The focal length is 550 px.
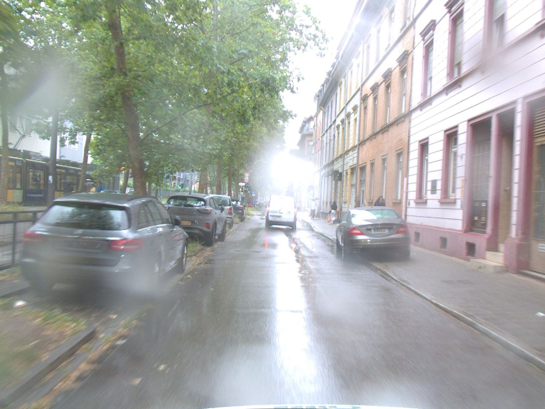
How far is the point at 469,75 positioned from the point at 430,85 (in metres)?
4.43

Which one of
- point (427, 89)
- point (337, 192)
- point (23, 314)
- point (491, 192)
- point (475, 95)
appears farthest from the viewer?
point (337, 192)

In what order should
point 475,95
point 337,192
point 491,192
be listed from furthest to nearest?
point 337,192, point 475,95, point 491,192

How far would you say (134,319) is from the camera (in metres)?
6.84

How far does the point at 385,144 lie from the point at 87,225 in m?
19.5

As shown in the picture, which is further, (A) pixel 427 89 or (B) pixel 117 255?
(A) pixel 427 89

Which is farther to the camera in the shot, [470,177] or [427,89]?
[427,89]

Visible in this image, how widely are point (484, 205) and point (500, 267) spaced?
2633mm

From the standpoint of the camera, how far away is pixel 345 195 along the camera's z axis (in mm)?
37658

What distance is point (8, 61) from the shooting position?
6488 mm

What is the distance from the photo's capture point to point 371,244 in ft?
46.7

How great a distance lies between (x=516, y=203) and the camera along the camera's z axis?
37.5ft

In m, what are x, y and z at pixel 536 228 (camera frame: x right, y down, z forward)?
(5.29, 0.46, 10.88)

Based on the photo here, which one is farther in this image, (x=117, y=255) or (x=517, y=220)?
(x=517, y=220)

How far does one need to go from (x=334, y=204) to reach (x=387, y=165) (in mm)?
14994

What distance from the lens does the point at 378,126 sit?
88.2ft

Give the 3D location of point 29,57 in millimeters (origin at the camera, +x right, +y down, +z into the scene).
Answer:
(-2733, -1583, 6276)

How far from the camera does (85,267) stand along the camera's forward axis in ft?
24.0

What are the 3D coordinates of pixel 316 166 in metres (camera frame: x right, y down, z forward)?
(5.11, -4.20, 62.99)

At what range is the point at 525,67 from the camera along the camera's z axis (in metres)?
11.2

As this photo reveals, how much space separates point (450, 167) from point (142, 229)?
11.3 meters

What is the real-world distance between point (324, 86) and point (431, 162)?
41503 millimetres

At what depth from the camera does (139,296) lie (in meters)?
7.64
